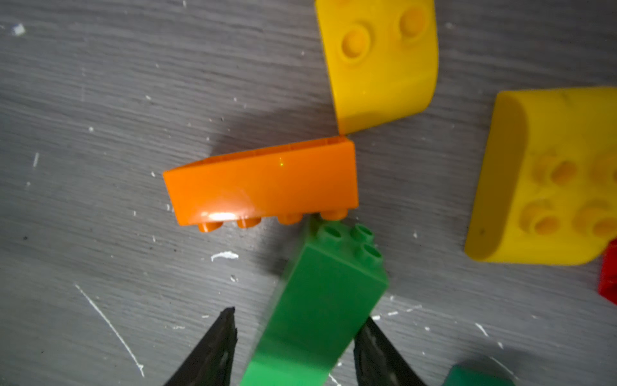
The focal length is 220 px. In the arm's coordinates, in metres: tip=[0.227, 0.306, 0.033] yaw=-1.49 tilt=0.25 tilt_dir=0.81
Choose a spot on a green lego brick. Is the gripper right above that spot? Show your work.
Green lego brick: at (333, 287)
Going straight down, the gripper lands at: (298, 318)
Offset right in the picture ~ 0.014 m
Offset up in the picture ~ 0.025 m
Picture right, in the arm's axes = (cos(yaw), sin(yaw)) = (cos(-1.49), sin(-1.49)) = (0.081, -0.997)
Picture up, in the arm's axes = (-sin(yaw), cos(yaw)) = (0.997, 0.081)
Move = offset right * picture right + offset up * picture up = 0.014 * (0.081, -0.997) + 0.025 * (0.997, 0.081) = (0.026, -0.012) m
Goal = tip + move = (0.227, 0.306) + (0.026, -0.012) = (0.253, 0.294) m
Length of the move = sqrt(0.026**2 + (-0.012)**2) = 0.029 m
Lined up (within 0.02 m)? 0.029 >= 0.02, so no
